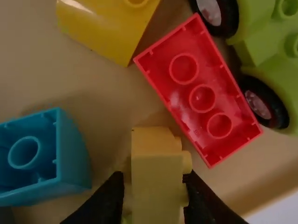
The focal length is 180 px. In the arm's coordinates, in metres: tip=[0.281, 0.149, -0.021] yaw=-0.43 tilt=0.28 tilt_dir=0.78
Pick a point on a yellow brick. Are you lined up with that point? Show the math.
Yellow brick: pixel (157, 175)
Where the gripper would land: (154, 179)
Offset right in the picture ≈ -0.001 m
Offset up in the picture ≈ 0.015 m
Picture right, in the arm's axes = (cos(yaw), sin(yaw)) = (cos(-0.43), sin(-0.43)) = (0.909, -0.417)
Picture up, in the arm's axes = (-sin(yaw), cos(yaw)) = (0.417, 0.909)
Move = offset right × picture right + offset up × picture up = -0.001 × (0.909, -0.417) + 0.015 × (0.417, 0.909) = (0.005, 0.014) m
New position = tip + move = (0.281, 0.149) + (0.005, 0.014) = (0.286, 0.163) m
Length of the move = √(0.005² + 0.014²) = 0.015 m
Lined up (within 0.02 m)? 0.015 < 0.02, so yes
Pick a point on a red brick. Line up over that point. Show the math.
Red brick: pixel (223, 126)
Where the gripper would land: (154, 179)
Offset right in the picture ≈ 0.033 m
Offset up in the picture ≈ 0.028 m
Picture right, in the arm's axes = (cos(yaw), sin(yaw)) = (cos(-0.43), sin(-0.43)) = (0.909, -0.417)
Picture up, in the arm's axes = (-sin(yaw), cos(yaw)) = (0.417, 0.909)
Move = offset right × picture right + offset up × picture up = 0.033 × (0.909, -0.417) + 0.028 × (0.417, 0.909) = (0.042, 0.012) m
New position = tip + move = (0.281, 0.149) + (0.042, 0.012) = (0.323, 0.161) m
Length of the move = √(0.042² + 0.012²) = 0.044 m
Lined up before the move (within 0.02 m)? 0.044 ≥ 0.02, so no
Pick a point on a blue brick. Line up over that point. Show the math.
Blue brick: pixel (72, 158)
Where the gripper would land: (154, 179)
Offset right in the picture ≈ -0.037 m
Offset up in the picture ≈ 0.017 m
Picture right, in the arm's axes = (cos(yaw), sin(yaw)) = (cos(-0.43), sin(-0.43)) = (0.909, -0.417)
Picture up, in the arm's axes = (-sin(yaw), cos(yaw)) = (0.417, 0.909)
Move = offset right × picture right + offset up × picture up = -0.037 × (0.909, -0.417) + 0.017 × (0.417, 0.909) = (-0.027, 0.031) m
New position = tip + move = (0.281, 0.149) + (-0.027, 0.031) = (0.254, 0.180) m
Length of the move = √((-0.027)² + 0.031²) = 0.041 m
Lined up before the move (within 0.02 m)? 0.041 ≥ 0.02, so no
